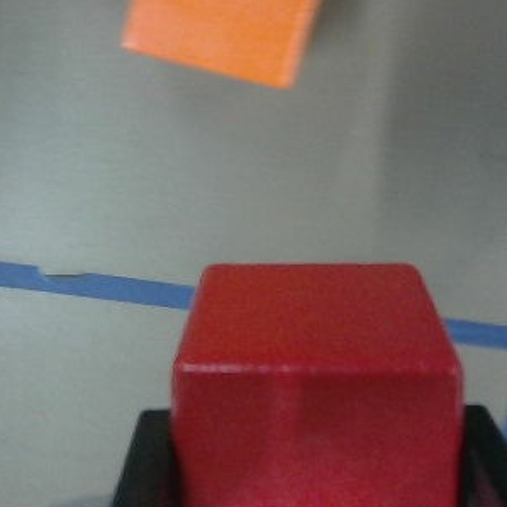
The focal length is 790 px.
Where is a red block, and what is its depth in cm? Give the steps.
Pixel: (314, 419)
Edges: (172, 417), (462, 417)
Apparent span = 462 - 172 = 290 px
True span ≈ 4.8 cm
Distance = focal length * true span / apparent span = 790 * 4.8 / 290 = 13.1 cm
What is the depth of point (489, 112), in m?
0.275
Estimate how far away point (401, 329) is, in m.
0.142
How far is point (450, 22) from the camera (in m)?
0.266
